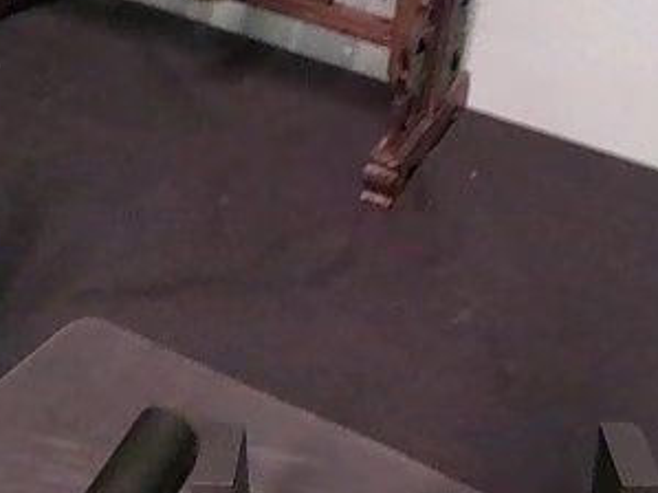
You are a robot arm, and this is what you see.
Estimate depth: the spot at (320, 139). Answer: 0.40 m
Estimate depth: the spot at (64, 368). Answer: 0.29 m
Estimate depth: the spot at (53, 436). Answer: 0.27 m
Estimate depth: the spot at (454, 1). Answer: 0.35 m
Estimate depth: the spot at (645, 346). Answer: 0.31 m
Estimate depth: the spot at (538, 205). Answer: 0.37 m
